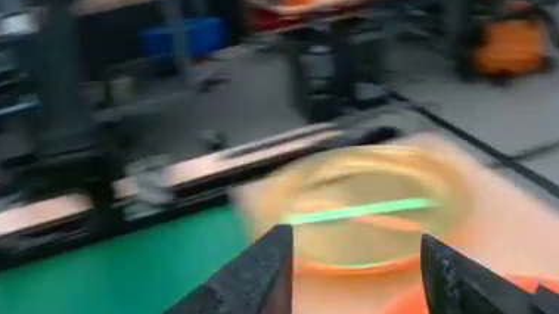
* **the surface at <162, 133>/the surface at <148, 201> farther from lens:** the surface at <162, 133>
* **the surface at <164, 134>/the surface at <472, 308> farther from lens:** the surface at <164, 134>
* **the surface at <208, 99>/the surface at <282, 5> farther from lens:** the surface at <208, 99>
